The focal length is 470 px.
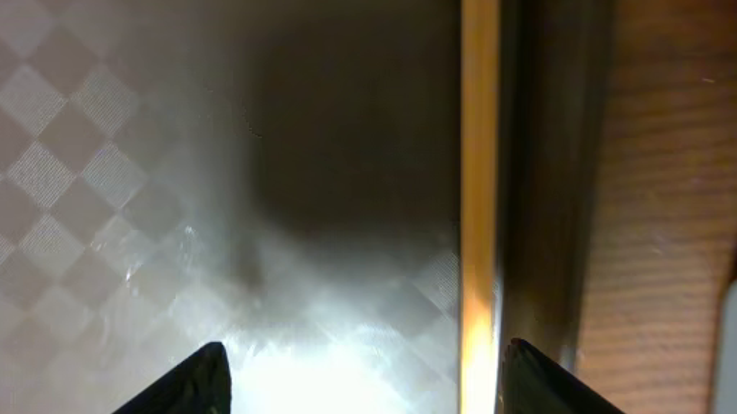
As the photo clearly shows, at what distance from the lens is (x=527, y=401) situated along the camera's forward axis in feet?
0.268

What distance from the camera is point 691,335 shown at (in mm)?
125

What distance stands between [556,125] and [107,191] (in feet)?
0.361

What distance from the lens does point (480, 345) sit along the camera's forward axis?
0.120 metres

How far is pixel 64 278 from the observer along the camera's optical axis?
0.115 m

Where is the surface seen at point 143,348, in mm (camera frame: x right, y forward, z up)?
(-59, 119, -37)

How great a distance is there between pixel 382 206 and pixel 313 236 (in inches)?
0.73

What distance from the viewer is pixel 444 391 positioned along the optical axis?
0.124 m

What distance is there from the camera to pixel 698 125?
0.115 m

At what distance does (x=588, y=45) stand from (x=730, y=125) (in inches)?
1.62

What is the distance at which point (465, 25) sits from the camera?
0.106 metres

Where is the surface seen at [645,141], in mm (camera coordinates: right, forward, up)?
(68, 115, 16)

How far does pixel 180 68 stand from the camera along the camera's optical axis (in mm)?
107

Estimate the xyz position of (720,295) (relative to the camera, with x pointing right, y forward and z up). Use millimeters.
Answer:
(92, 123, -23)

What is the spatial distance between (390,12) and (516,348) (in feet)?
0.252

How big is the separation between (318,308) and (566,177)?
2.74 inches

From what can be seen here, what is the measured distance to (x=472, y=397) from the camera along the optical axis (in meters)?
0.124

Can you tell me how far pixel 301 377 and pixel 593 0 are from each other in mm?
117
